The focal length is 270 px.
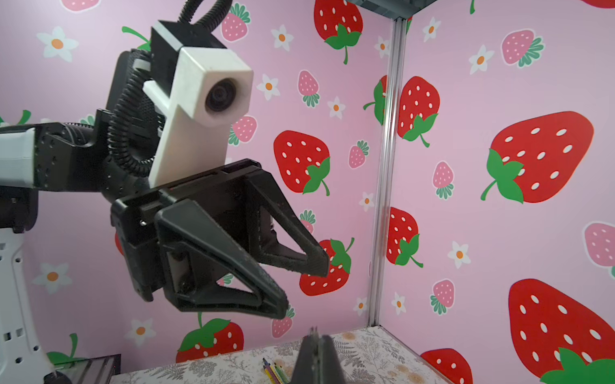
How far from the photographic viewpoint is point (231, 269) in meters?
0.14

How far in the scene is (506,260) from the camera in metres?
0.57

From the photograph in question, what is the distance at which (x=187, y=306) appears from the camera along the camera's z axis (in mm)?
166

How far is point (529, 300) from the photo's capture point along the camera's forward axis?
524 millimetres

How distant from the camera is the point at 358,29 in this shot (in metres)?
0.86

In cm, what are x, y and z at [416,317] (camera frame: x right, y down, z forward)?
(31.9, 34.3, 77.2)

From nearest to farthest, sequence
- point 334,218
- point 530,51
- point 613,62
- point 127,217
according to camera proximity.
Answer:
point 127,217, point 613,62, point 530,51, point 334,218

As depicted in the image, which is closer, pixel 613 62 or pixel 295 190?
pixel 613 62

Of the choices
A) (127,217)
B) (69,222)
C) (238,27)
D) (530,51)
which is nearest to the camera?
(127,217)

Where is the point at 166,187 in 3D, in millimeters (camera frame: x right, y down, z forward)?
(-87, -3, 172)

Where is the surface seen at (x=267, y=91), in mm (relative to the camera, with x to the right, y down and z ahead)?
(-107, -258, 758)

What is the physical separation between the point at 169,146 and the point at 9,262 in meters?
0.37

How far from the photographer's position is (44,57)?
1.910 feet

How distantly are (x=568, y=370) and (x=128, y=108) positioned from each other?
727 mm

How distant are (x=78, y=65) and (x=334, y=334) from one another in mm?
891

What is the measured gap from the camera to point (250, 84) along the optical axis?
0.490ft

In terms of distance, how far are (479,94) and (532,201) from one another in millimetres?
273

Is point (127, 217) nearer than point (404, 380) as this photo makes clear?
Yes

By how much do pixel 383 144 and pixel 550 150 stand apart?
46.0 cm

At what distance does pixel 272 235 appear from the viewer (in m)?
0.21

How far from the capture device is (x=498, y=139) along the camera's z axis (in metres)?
0.60

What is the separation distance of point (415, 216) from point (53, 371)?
803 mm

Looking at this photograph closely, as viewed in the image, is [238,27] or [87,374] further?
[238,27]
